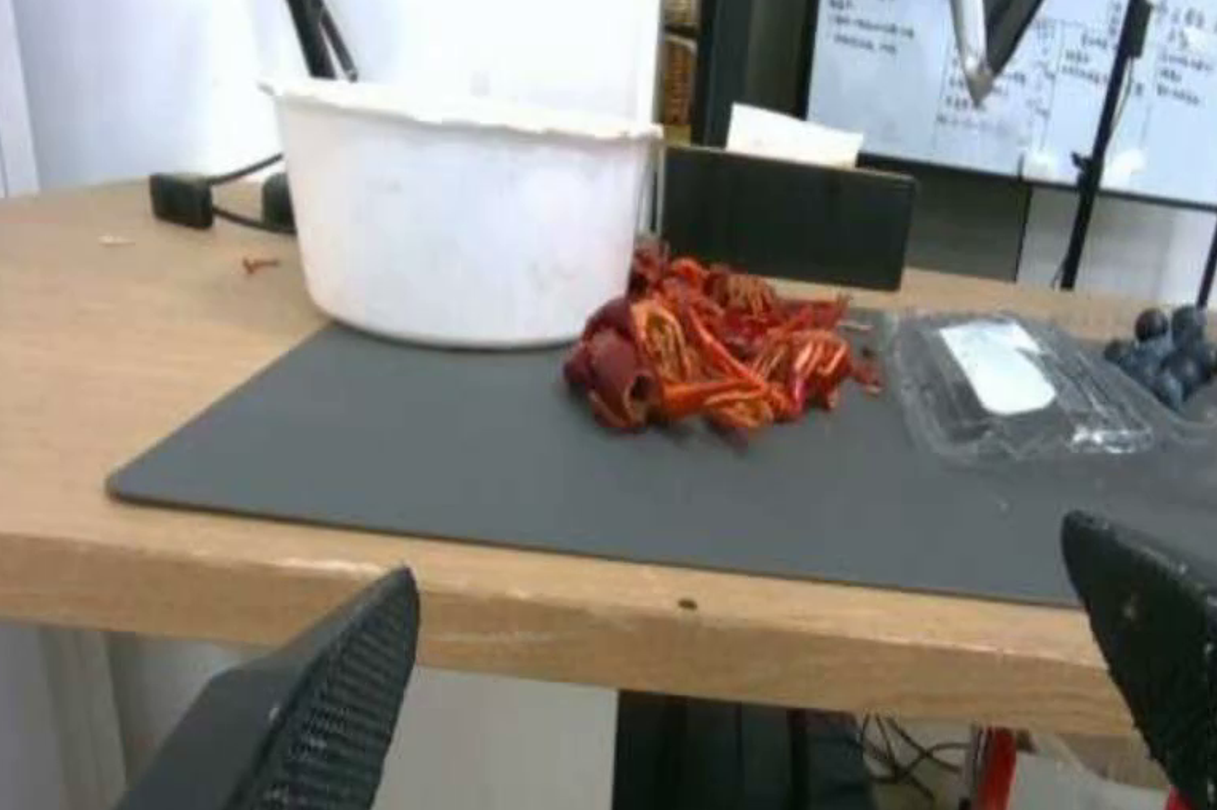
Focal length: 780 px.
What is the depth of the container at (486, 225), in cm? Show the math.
Actual size ≈ 18.1 cm
Endpoints: (294, 199), (632, 245)
Size in the image = √((632 − 294)² + (245 − 199)²) = 341 px
Distance = focal length × actual size ÷ size in the image = 780 × 18.1 ÷ 341 = 41.4 cm
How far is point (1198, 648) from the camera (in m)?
0.091
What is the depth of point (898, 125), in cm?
244.8
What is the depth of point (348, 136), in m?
0.367
